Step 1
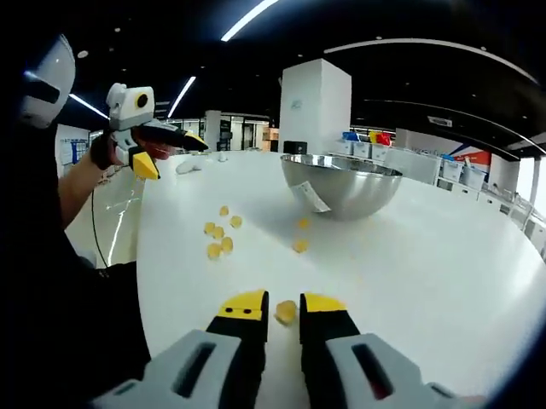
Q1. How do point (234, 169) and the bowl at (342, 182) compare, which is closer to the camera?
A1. bowl at (342, 182)

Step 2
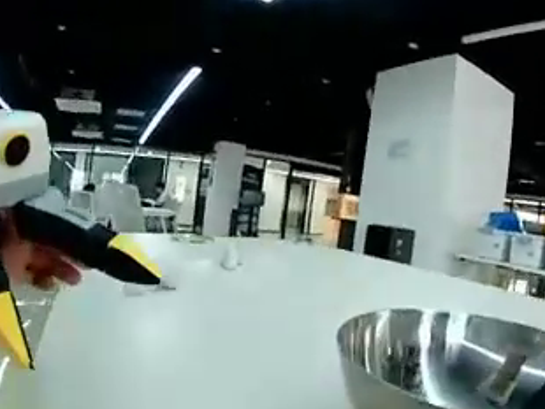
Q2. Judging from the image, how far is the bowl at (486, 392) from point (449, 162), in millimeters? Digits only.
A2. 2878

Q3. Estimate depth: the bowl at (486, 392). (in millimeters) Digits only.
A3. 209

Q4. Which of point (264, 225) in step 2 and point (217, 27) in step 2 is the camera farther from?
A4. point (264, 225) in step 2

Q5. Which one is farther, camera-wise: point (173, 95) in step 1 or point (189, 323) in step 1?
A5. point (173, 95) in step 1

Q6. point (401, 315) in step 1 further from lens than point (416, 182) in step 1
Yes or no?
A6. No.

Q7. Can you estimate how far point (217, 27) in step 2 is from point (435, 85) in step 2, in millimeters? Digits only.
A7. 2203

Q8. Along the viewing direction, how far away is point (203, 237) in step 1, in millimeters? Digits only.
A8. 208

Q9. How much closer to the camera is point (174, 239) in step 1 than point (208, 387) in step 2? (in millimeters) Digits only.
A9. 107

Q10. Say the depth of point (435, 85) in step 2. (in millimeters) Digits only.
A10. 2995

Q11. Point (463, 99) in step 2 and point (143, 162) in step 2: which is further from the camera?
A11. point (143, 162) in step 2

